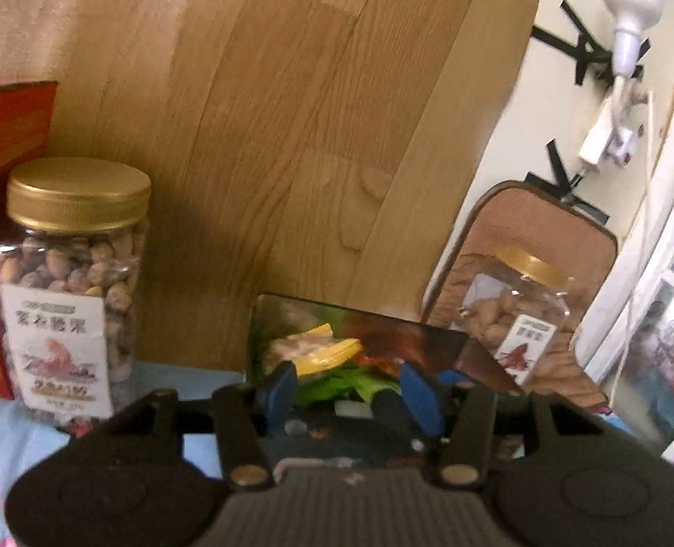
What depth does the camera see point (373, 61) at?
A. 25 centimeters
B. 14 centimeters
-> A
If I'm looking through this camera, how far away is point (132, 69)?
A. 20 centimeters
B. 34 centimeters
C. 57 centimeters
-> A
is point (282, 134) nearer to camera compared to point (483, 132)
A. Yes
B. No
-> A
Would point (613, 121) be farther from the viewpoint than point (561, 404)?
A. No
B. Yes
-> B
